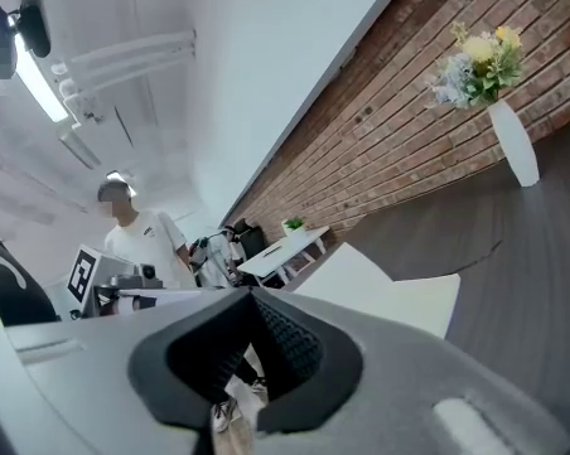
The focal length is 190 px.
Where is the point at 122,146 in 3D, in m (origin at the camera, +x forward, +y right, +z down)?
(1.819, -2.109, -1.008)

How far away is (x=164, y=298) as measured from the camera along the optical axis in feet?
0.48

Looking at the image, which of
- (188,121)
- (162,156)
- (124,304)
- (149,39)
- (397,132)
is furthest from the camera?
(162,156)

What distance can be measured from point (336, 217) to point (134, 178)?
3824 mm

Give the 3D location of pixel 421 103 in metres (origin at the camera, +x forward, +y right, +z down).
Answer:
(0.564, 0.531, -0.429)

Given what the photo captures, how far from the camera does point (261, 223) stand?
238.8 cm

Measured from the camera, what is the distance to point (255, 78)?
93.6cm

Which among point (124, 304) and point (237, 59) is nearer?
point (124, 304)

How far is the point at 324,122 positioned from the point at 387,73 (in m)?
0.41

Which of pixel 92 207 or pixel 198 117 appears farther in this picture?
pixel 92 207

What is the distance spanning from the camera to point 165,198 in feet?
13.18

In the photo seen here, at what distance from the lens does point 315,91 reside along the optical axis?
767mm

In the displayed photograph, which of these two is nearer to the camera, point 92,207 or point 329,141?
point 329,141

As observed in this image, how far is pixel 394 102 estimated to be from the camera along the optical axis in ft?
2.09

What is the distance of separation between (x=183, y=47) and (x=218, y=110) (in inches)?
28.50

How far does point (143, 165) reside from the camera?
291.7cm

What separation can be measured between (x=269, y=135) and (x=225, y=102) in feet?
1.99

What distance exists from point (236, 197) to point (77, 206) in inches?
165.00

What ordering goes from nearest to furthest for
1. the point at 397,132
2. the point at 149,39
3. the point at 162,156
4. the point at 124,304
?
the point at 124,304, the point at 397,132, the point at 149,39, the point at 162,156

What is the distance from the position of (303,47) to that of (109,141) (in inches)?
94.79

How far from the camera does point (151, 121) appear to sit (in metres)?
2.09

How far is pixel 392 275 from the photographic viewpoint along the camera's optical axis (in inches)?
17.75

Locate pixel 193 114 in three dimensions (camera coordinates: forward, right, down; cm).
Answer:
(201.5, -115.8, -145.7)
